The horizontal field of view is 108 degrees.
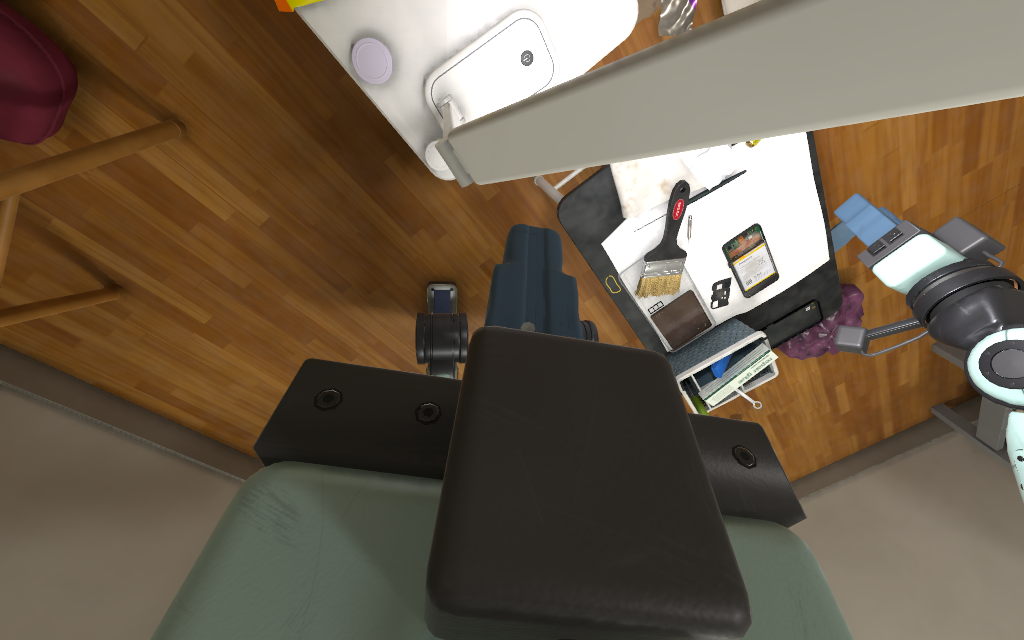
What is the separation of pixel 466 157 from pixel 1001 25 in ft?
0.757

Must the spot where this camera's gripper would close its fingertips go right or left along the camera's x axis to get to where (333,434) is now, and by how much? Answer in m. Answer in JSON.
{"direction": "left", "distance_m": 0.037}

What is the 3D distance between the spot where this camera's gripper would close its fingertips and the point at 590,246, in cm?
53.4

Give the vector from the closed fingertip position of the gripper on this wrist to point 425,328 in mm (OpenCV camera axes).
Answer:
(-136, 39, 407)

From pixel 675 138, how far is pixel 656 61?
3.0 cm

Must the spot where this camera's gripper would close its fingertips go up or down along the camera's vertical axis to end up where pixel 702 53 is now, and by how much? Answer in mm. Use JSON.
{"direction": "up", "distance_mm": 63}

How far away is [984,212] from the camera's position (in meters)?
1.080

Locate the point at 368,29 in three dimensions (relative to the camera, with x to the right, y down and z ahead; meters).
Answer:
(-0.186, -0.376, 0.489)

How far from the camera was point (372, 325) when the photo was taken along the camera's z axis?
3.251ft

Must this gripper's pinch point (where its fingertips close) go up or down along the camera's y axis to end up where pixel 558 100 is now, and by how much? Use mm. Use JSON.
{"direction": "up", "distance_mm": 77}

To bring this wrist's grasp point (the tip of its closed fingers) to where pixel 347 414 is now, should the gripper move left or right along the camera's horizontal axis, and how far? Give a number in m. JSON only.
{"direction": "left", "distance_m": 0.036}

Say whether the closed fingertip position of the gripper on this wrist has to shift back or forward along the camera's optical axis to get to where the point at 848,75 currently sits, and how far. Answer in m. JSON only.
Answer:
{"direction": "back", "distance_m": 0.047}

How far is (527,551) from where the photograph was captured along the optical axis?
0.035 metres

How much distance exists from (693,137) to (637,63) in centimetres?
3.6

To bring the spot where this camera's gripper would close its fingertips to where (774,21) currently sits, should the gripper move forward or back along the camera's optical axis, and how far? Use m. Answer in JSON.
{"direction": "back", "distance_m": 0.046}

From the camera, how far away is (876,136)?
902 millimetres

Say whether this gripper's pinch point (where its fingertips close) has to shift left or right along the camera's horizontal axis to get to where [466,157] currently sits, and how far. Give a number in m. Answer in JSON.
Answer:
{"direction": "left", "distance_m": 0.039}

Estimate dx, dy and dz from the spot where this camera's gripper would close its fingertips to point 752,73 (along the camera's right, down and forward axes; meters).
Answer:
(0.071, -0.054, -0.033)

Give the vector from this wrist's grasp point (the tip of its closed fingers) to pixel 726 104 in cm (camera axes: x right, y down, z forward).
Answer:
(6.9, -5.0, -2.2)

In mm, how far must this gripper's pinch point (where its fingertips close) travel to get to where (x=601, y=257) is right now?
552
